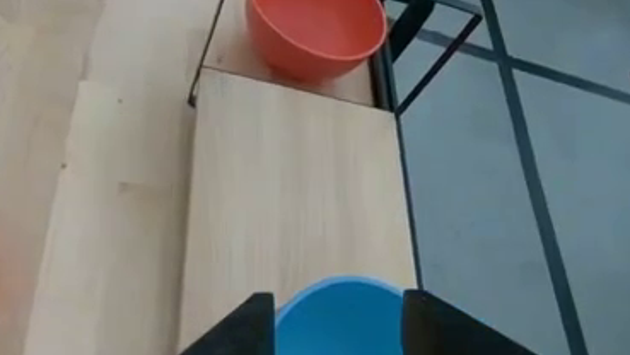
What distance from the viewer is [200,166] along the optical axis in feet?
1.455

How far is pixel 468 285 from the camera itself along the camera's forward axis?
1644 mm

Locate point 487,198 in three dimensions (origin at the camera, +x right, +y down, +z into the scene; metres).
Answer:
(0.569, 0.074, 1.864)

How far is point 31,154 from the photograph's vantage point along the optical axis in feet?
1.428

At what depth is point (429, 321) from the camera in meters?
0.089

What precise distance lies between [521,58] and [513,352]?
2491 millimetres

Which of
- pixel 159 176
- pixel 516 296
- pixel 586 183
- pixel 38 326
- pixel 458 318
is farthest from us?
pixel 586 183

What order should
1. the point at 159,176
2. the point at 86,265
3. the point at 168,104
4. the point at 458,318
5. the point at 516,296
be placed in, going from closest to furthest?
the point at 458,318
the point at 86,265
the point at 159,176
the point at 168,104
the point at 516,296

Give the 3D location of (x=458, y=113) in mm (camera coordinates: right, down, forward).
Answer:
(511, -226, 2035)

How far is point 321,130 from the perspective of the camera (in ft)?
1.679

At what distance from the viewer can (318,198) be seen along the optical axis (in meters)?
0.472

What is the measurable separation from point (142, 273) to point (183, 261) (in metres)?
0.044

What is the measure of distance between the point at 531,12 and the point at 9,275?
2.644 metres

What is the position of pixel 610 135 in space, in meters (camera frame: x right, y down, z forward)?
(1.200, -0.166, 2.330)

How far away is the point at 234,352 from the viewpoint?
0.244 feet

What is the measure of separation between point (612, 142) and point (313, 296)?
2329 millimetres

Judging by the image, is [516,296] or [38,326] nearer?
[38,326]

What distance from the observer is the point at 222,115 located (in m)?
0.476

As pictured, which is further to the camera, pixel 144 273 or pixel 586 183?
pixel 586 183

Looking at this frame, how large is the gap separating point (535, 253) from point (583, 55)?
1189mm

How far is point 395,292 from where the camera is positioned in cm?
32.7

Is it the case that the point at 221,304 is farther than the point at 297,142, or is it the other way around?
the point at 297,142

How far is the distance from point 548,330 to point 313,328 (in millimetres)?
1554
